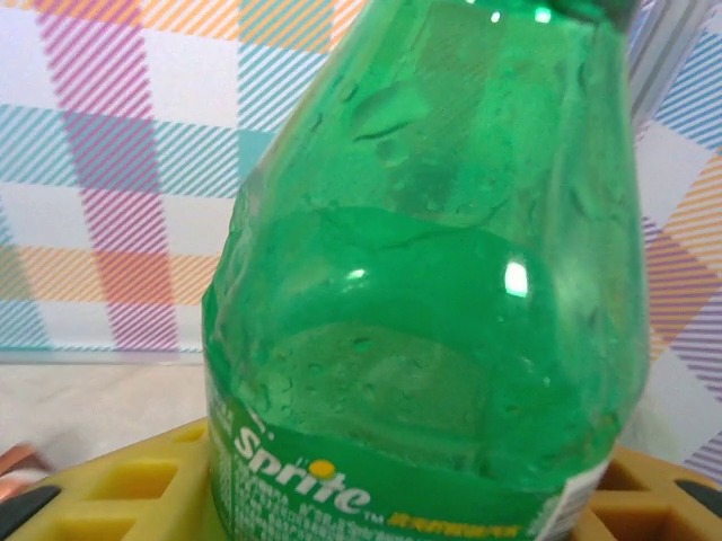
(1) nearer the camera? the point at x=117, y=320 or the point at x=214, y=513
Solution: point at x=214, y=513
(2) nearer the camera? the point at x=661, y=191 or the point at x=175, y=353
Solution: point at x=661, y=191
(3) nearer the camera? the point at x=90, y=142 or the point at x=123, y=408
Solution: point at x=90, y=142
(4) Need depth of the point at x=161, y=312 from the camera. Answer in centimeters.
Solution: 62.6
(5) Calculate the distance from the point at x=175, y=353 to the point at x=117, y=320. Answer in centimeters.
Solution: 9.3
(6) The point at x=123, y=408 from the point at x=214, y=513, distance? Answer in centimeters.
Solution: 59.3
